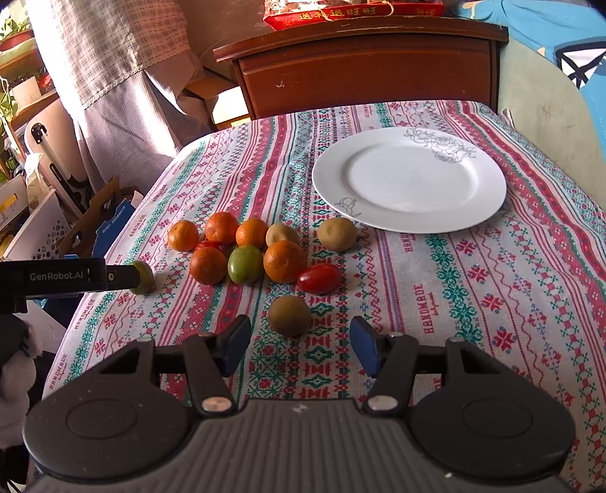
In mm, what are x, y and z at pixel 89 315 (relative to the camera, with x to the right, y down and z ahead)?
(-217, 62, 228)

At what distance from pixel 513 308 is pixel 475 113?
377mm

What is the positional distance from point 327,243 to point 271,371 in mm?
105

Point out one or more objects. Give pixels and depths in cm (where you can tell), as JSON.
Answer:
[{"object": "wooden cabinet", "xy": [363, 64], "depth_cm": 37.0}, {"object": "green fruit", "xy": [142, 277]}, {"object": "empty white plate", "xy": [409, 180], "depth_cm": 26.7}]

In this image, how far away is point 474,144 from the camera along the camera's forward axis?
0.990 ft

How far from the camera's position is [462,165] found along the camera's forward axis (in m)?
0.266

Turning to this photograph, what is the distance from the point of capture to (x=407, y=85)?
0.383 metres

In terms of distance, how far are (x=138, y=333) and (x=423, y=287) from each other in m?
0.227

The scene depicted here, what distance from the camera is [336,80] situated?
15.75 inches

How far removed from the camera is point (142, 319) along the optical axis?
0.215m

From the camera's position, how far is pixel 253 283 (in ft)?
0.733

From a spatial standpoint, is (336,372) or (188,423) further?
(336,372)

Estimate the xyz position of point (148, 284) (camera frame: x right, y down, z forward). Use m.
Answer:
(-0.140, 0.027, 0.234)

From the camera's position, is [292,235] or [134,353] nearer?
[134,353]

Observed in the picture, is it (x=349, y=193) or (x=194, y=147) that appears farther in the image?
(x=194, y=147)

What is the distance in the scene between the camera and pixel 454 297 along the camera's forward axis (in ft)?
0.556

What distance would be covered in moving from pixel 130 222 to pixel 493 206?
1.414ft

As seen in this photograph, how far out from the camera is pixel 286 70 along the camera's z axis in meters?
0.398
